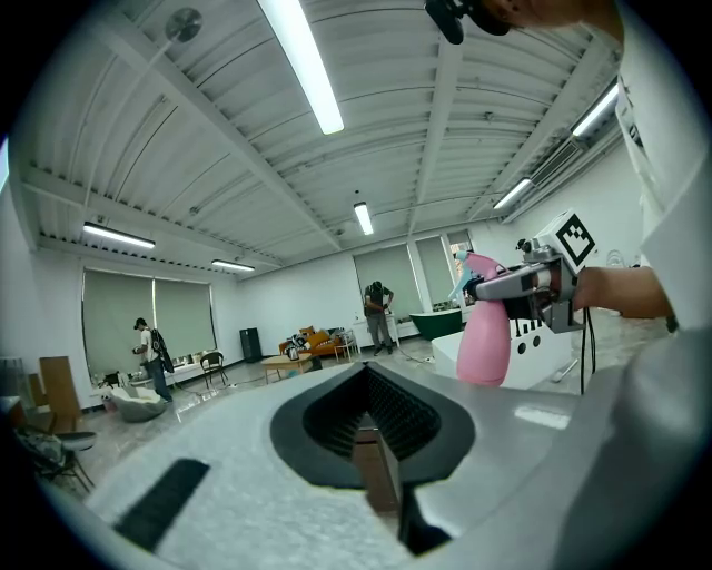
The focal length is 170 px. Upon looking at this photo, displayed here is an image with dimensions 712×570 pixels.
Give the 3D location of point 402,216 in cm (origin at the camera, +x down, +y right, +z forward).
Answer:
(-155.6, 94.2, 377.6)

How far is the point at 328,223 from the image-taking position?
11.032 ft

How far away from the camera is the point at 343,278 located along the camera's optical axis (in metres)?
4.75

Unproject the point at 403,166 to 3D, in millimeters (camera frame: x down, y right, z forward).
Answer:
(-1674, 590, 2114)

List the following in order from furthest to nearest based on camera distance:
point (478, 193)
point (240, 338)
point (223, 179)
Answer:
point (240, 338) > point (478, 193) > point (223, 179)

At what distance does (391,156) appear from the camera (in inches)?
74.64

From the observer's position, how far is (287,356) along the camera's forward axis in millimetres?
2936

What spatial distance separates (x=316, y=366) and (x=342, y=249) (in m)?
3.88

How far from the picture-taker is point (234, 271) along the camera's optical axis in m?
4.71

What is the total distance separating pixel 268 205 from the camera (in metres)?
2.33

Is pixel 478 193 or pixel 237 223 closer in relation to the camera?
pixel 237 223

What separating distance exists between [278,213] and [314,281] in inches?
98.96

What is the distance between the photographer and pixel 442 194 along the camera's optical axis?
9.826ft

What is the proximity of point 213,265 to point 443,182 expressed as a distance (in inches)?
235.45

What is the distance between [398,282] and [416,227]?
1.58 meters

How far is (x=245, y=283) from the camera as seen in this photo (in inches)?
199.77

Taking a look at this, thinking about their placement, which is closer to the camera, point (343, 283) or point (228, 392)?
point (228, 392)
